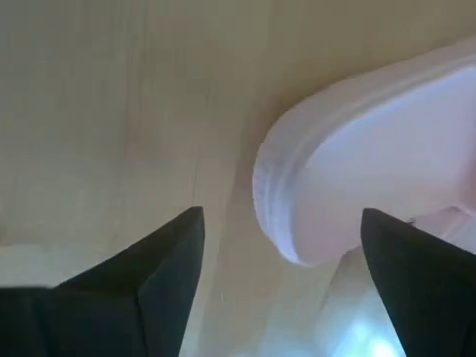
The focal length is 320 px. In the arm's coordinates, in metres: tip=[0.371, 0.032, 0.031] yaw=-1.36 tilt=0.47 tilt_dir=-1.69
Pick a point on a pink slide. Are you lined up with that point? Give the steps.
Pink slide: pixel (400, 149)
Spot straight below the gripper: (230, 174)
Gap right in the image ~ 0.082 m
Gap up in the image ~ 0.005 m
Image right, in the arm's axes = (cos(yaw), sin(yaw)) = (cos(-1.36), sin(-1.36)) = (0.209, -0.978)
Image up, in the arm's axes = (-sin(yaw), cos(yaw)) = (0.978, 0.209)
Move = gap right * image right + gap up * image up = 0.082 * (0.209, -0.978) + 0.005 * (0.978, 0.209) = (0.022, -0.079) m
New position = tip + move = (0.371, 0.032) + (0.022, -0.079) = (0.393, -0.047) m
Distance to move = sqrt(0.022**2 + (-0.079)**2) = 0.082 m
Lined up (within 0.02 m)? 0.082 >= 0.02, so no
